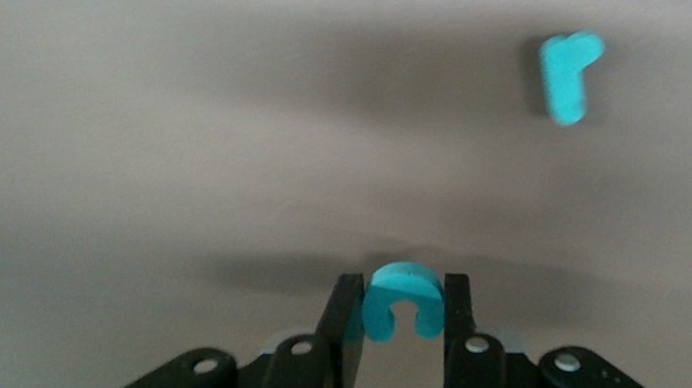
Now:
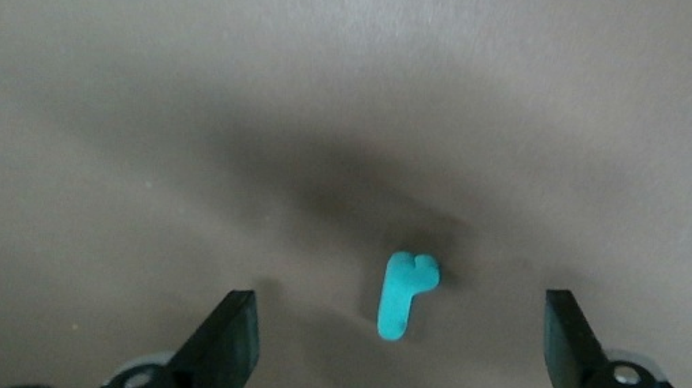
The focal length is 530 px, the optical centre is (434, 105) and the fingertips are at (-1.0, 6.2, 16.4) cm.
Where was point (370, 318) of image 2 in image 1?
[542, 114]
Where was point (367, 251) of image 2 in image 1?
[513, 62]
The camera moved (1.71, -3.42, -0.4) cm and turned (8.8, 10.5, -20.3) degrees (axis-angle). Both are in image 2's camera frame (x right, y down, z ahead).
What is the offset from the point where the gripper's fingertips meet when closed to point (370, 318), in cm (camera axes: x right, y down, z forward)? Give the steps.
Same point in image 1: (542, 114)
Lens distortion: small
Corrected for the turn = (542, 114) rotated by (-8.8, -10.5, 20.3) degrees = (422, 214)
Shift in y = 214 − 318 = -104 px
Pixels from centre = 214 − 105 = 109 px
Depth = (focal length × move down − pixels from centre × move ahead) / shift = (530 × (-3.42) − 109 × (-0.4)) / (-104) = (-1812.6 − (-43.6)) / (-104) = -1769 / (-104) = 17.0 cm
Right of the camera = (x − centre x) × depth / focal length = (370 − 434) × 17.0 / 530 = -2.1 cm
Down from the camera = (y − centre y) × depth / focal length = (318 − 105) × 17.0 / 530 = 6.8 cm
From the fingertips = (right, down, depth) − fingertips = (-2.1, 6.8, 17.0) − (-1.0, 6.2, 16.4) = (-1.1, 0.6, 0.6) cm
Is that point where the fingertips would close? maybe
